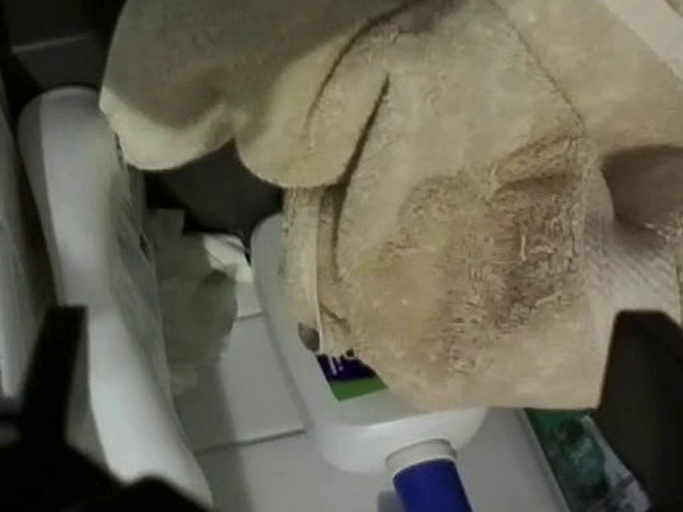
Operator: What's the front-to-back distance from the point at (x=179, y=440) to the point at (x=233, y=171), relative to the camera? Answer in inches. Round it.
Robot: Around 6 inches.
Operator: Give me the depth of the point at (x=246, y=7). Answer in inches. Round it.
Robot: Around 13 inches.
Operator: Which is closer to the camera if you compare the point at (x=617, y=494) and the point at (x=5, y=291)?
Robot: The point at (x=5, y=291).
